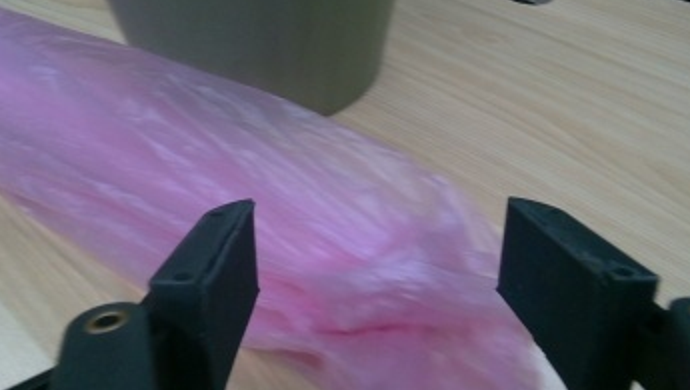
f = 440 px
[request] which one closer to camera, the spot at pixel column 377, row 43 or the spot at pixel column 305, row 277? Use a full sentence.
[reply] Out of the spot at pixel column 377, row 43 and the spot at pixel column 305, row 277, closest to the camera is the spot at pixel column 305, row 277.
[request] Say the depth of the bucket at pixel column 251, row 19. In mm, please. Use a full sentence.
[reply] The range from the camera to the bucket at pixel column 251, row 19 is 214 mm.
[request] Which lies at a shorter distance from the camera: the spot at pixel column 257, row 157 or the spot at pixel column 361, row 253? Use a full sentence.
[reply] Of the spot at pixel column 257, row 157 and the spot at pixel column 361, row 253, the shallower in depth is the spot at pixel column 361, row 253.
[request] Which is nearest the camera out of the spot at pixel column 49, row 213 and the spot at pixel column 431, row 321? Use a full sentence.
[reply] Of the spot at pixel column 49, row 213 and the spot at pixel column 431, row 321, the shallower in depth is the spot at pixel column 431, row 321.
